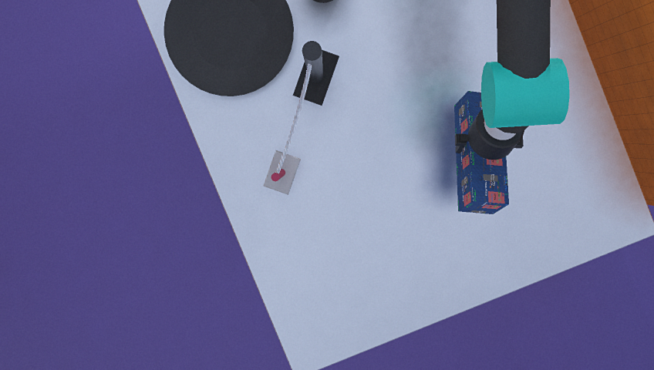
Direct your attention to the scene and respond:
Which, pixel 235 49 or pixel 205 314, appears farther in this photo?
pixel 205 314

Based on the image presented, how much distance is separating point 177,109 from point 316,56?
46.94 inches

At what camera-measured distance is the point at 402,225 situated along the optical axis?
1.55 m

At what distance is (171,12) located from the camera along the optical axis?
151.0 centimetres

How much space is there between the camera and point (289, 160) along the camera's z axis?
1530 millimetres

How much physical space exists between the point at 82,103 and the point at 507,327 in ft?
4.78

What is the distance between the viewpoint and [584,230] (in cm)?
155.4

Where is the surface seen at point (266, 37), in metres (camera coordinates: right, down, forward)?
(-0.125, -0.305, 1.526)

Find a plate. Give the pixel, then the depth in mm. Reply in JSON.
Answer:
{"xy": [228, 42], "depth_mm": 1527}

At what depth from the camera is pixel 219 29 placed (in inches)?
60.04

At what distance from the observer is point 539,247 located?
1.56 meters

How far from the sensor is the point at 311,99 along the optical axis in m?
1.52

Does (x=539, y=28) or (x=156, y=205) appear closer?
(x=539, y=28)

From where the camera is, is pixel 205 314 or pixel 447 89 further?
pixel 205 314

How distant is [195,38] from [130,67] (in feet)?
2.47

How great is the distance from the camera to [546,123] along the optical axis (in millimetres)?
1129

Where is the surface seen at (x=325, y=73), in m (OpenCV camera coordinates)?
(-0.004, -0.229, 1.519)

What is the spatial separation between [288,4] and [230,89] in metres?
0.21
